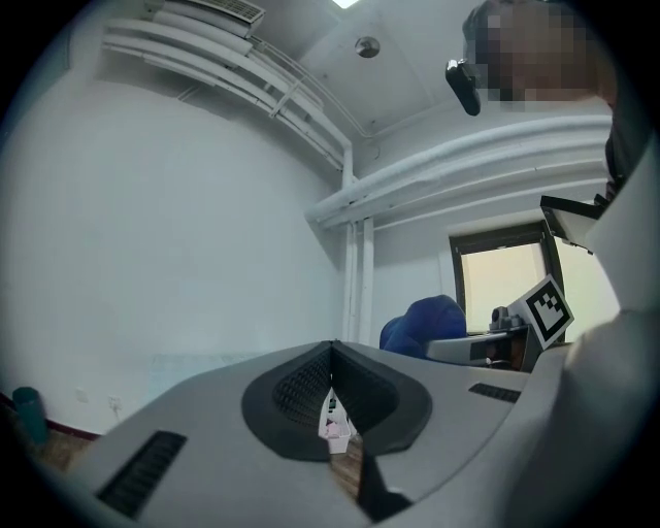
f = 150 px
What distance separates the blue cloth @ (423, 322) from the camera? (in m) 0.162 m
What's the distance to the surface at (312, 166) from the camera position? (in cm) 171.0 cm
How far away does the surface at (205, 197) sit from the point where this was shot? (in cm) 86.4 cm
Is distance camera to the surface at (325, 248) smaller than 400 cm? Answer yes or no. yes
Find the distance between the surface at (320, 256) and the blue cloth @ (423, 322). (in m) 1.478 m
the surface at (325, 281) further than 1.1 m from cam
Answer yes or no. yes
